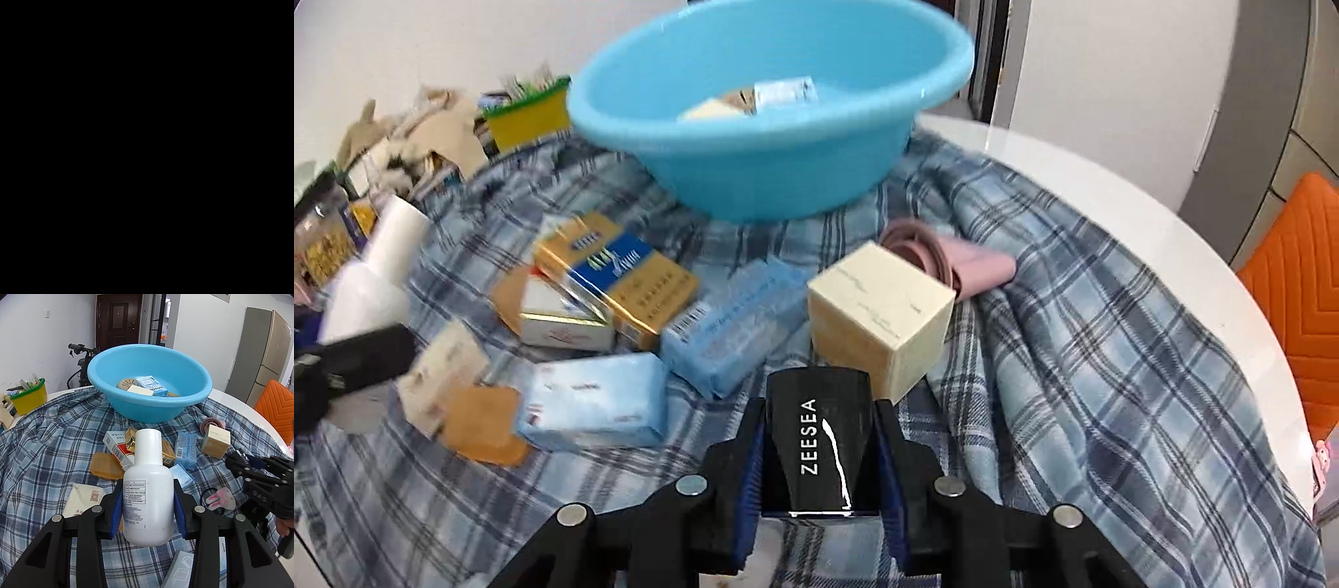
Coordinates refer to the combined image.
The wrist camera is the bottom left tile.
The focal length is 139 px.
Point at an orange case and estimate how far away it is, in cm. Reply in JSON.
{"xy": [105, 466], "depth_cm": 23.2}
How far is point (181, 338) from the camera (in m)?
1.218
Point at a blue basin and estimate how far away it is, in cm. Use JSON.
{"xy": [150, 410], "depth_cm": 28.3}
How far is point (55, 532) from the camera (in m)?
0.050
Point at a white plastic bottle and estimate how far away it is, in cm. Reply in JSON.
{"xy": [148, 488], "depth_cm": 9.3}
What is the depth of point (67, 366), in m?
1.359
